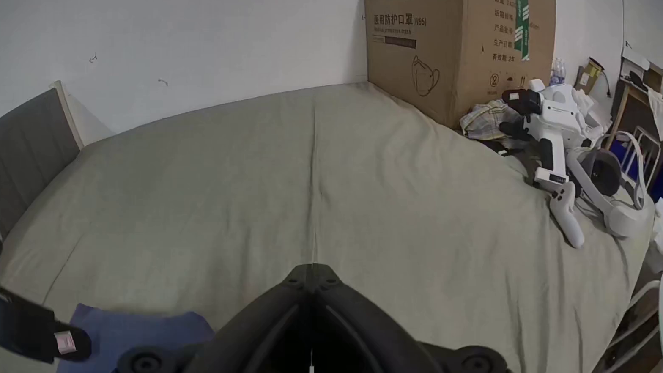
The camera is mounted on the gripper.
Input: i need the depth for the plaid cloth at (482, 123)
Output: 49.5 centimeters
